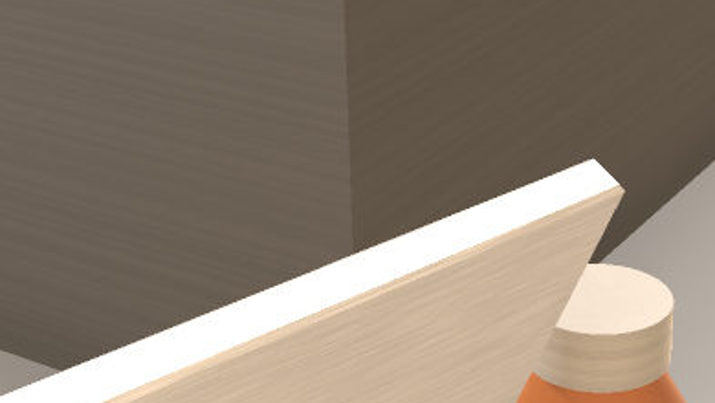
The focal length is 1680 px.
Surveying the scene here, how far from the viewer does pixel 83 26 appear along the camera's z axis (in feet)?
1.734

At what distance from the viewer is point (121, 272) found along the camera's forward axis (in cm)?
56.1

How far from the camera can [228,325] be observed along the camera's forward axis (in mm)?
231

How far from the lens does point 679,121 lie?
2.294 ft

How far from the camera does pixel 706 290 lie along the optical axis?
635 mm

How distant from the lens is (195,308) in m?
0.547

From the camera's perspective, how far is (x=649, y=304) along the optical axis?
333 mm

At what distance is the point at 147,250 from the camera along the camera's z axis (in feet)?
1.803
